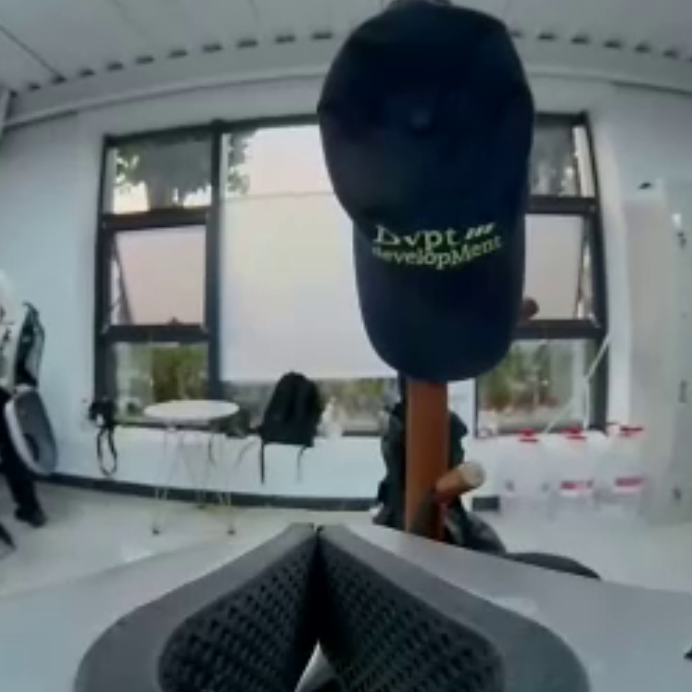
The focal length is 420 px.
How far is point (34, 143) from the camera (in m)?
2.746
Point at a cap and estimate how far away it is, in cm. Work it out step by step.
Location: (426, 182)
Endpoints: (334, 188), (529, 188)
Size in pixels = 529 - 334 = 195 px
Real size ≈ 12.8 cm
Depth = focal length × real size / size in pixels = 420 × 12.8 / 195 = 27.6 cm
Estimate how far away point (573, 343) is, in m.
2.510
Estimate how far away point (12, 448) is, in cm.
193.3
